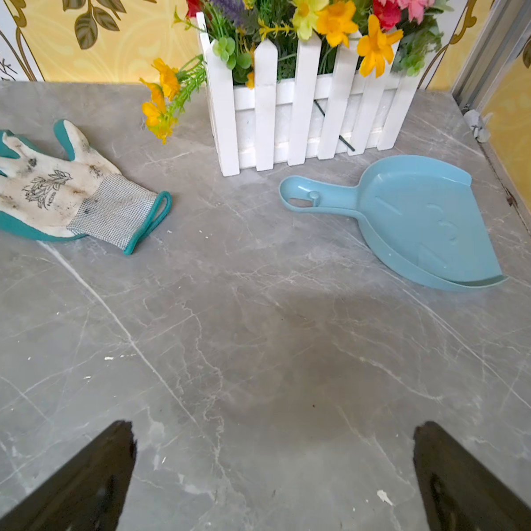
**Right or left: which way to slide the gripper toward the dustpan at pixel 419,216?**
right

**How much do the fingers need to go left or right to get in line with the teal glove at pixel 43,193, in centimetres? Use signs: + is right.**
-21.6

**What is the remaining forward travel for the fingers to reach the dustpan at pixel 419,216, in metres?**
0.225

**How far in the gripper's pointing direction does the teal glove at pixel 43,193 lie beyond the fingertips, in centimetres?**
21.6

